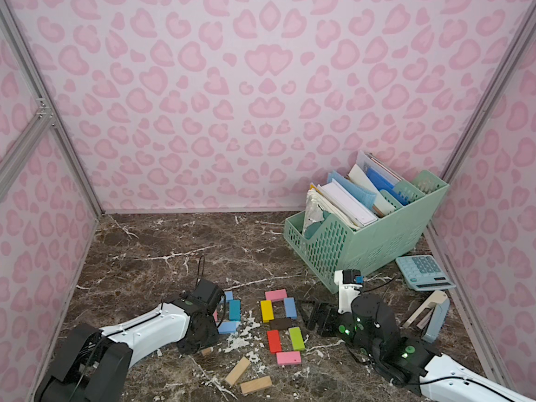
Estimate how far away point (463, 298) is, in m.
1.035
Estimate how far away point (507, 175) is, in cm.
92.3
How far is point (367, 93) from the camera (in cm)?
96.5
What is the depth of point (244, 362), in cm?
88.5
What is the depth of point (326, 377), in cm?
86.6
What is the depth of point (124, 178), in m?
1.174
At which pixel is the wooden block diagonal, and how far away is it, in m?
(232, 378), 0.859 m
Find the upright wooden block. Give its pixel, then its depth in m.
(260, 383), 0.844 m
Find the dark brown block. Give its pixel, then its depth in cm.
(277, 323), 94.9 cm
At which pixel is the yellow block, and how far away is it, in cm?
(266, 305), 98.6 cm
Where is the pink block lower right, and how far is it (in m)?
(286, 358), 0.888 m
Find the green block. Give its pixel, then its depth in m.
(295, 333), 0.923 m
